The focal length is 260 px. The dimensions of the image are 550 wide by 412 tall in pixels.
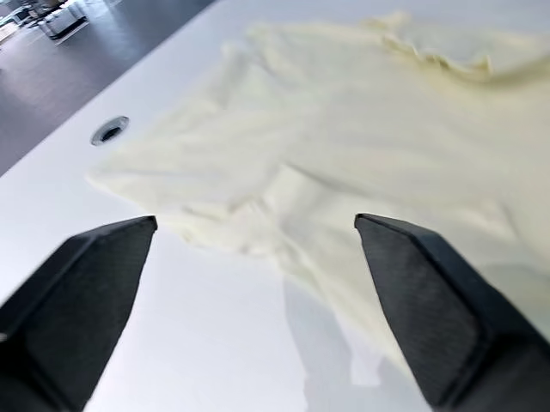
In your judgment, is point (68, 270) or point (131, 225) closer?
point (68, 270)

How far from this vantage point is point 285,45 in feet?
1.098

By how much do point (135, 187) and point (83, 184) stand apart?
0.095 metres

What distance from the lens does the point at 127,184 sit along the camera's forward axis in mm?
280

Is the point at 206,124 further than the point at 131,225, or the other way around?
the point at 206,124

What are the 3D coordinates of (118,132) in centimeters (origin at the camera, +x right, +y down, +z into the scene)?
(-21.8, -11.9, 36.3)

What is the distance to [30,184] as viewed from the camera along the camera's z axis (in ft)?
1.205

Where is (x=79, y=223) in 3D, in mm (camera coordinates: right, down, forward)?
(-202, 5, 270)

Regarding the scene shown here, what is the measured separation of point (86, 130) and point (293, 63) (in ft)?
1.095

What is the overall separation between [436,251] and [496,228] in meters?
0.100

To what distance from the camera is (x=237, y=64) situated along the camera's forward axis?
1.152ft

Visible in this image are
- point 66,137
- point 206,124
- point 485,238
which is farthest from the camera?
point 66,137

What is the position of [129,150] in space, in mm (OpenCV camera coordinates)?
(-180, -84, 323)

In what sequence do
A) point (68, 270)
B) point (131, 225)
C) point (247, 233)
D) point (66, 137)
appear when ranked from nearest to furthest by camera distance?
point (68, 270) → point (131, 225) → point (247, 233) → point (66, 137)

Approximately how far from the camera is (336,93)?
0.242 metres

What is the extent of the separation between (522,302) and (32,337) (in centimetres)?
16.3

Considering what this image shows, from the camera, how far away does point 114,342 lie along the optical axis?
0.074 meters

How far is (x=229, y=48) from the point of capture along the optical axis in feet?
1.281

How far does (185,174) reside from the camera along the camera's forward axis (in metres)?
0.255

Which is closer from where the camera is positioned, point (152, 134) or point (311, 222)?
point (311, 222)

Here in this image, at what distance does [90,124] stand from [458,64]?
19.10 inches

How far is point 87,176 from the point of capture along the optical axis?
0.323m

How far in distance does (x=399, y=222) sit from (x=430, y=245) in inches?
0.87
